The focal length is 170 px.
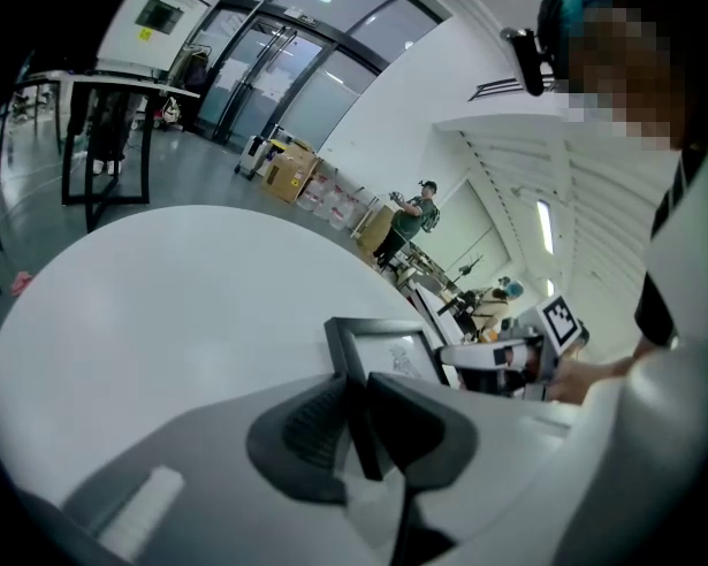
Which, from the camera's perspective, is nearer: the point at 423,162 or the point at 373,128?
the point at 373,128

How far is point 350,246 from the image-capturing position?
2.522m

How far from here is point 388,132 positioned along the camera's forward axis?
2302mm

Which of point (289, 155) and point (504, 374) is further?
point (289, 155)

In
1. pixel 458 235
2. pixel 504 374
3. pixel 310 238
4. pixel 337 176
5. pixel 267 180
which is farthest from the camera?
pixel 458 235

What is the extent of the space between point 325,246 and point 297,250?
6.5 cm

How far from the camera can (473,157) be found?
8.371ft

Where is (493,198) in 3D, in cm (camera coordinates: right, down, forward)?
(317.2, -195.9, 311.2)

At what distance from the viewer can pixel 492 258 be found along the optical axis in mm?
4352

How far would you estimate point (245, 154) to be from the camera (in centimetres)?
172.1

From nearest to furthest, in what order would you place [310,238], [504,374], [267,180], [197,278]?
[197,278] < [504,374] < [310,238] < [267,180]

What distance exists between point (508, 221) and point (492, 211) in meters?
0.691

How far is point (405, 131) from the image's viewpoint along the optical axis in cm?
229.9

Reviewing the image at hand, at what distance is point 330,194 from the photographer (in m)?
2.391

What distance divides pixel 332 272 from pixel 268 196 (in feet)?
7.545

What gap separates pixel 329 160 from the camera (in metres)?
2.475

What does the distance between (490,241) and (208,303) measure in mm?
5669

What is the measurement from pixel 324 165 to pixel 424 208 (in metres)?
1.598

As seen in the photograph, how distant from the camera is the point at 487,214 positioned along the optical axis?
353.3cm

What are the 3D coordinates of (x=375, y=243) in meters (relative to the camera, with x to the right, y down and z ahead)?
(0.411, -0.751, 3.207)

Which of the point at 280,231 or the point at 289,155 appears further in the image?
the point at 289,155

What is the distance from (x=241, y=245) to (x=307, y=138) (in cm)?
340.4

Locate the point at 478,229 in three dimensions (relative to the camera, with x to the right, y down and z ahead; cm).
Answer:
(317.9, -139.2, 379.8)
